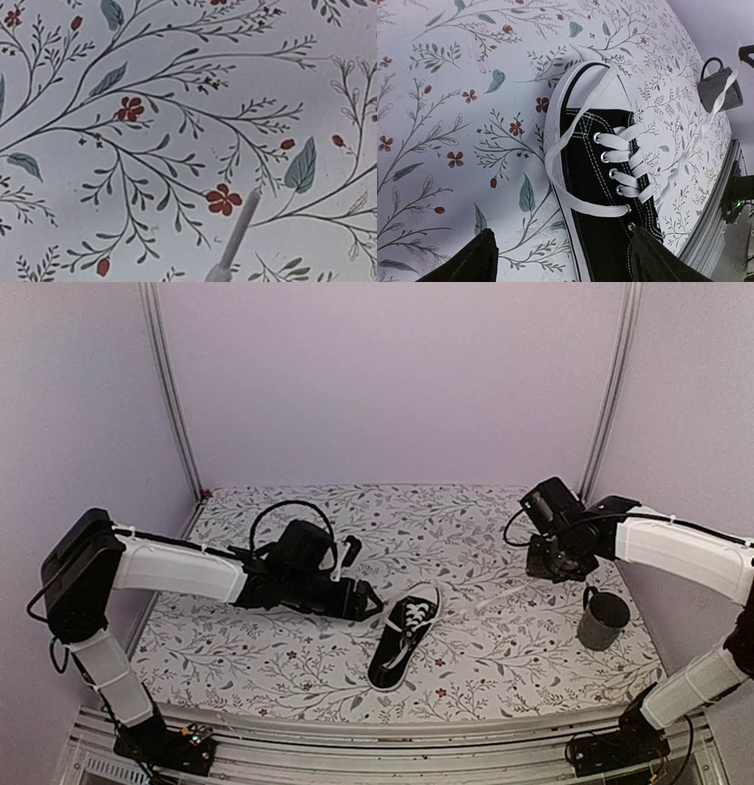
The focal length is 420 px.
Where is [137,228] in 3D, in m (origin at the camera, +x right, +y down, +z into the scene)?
(-0.029, 0.050, 0.235)

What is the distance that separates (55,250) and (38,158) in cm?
5.6

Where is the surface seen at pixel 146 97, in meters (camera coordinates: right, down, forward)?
(-0.025, -0.026, 0.246)

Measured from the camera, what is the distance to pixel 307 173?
23.5 centimetres

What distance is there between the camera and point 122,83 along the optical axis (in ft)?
0.81

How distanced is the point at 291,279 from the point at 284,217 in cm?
3.6

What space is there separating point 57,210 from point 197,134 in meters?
0.09

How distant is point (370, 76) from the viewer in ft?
0.79

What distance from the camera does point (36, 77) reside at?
0.25 meters

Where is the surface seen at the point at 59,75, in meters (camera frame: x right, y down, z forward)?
(-0.080, -0.040, 0.250)

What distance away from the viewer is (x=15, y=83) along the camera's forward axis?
0.25 metres

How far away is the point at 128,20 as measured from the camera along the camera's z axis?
0.830 ft

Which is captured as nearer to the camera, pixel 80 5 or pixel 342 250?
pixel 342 250

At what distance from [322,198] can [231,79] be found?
8.9 cm

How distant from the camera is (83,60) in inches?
9.87

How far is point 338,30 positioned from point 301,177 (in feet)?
0.32

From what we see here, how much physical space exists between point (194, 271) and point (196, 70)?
117 mm

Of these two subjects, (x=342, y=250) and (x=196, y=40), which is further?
(x=196, y=40)

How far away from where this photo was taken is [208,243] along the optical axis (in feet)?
0.76

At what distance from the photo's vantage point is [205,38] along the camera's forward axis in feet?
0.82
